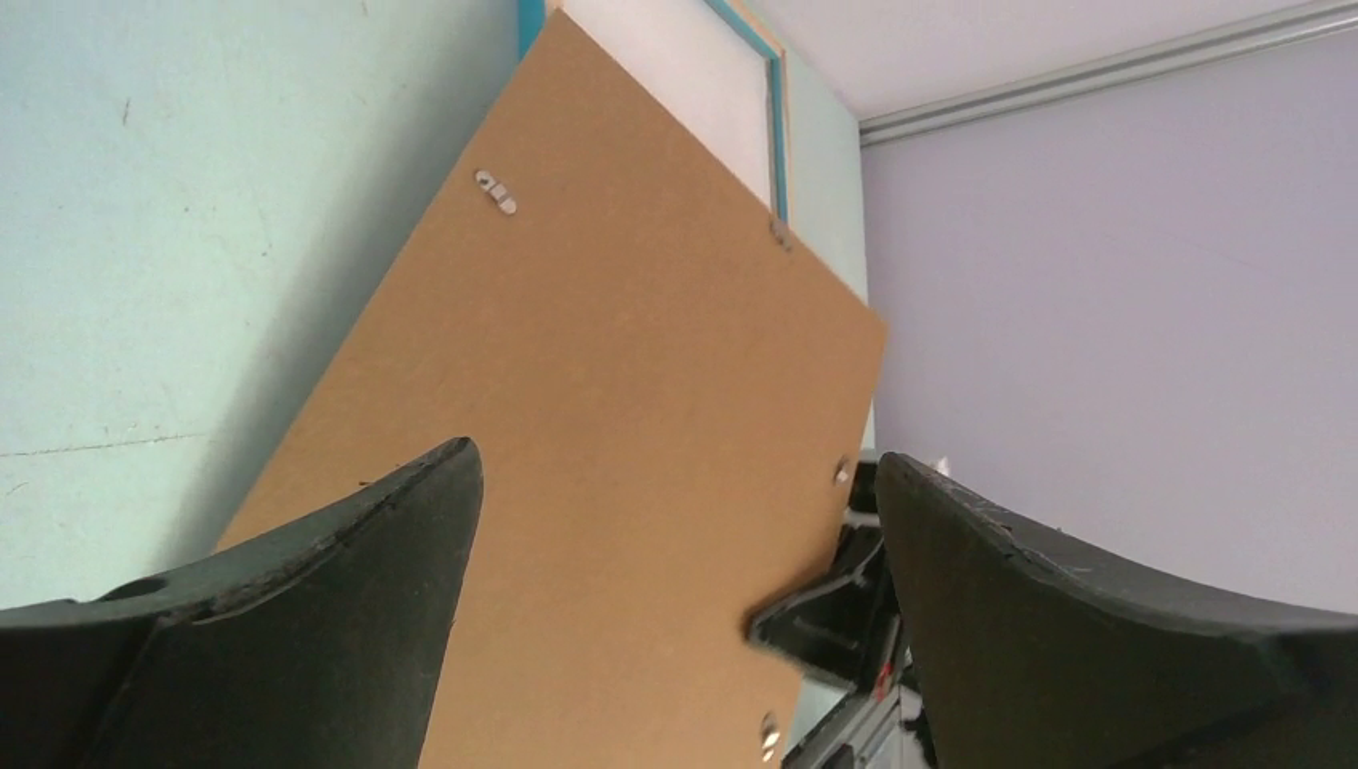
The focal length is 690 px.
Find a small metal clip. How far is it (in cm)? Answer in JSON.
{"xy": [487, 183], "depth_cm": 31.1}
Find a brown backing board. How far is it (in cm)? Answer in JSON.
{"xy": [601, 329], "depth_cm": 33.9}
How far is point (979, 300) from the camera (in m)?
0.88
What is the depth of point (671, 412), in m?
0.36
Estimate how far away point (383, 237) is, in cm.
30.3
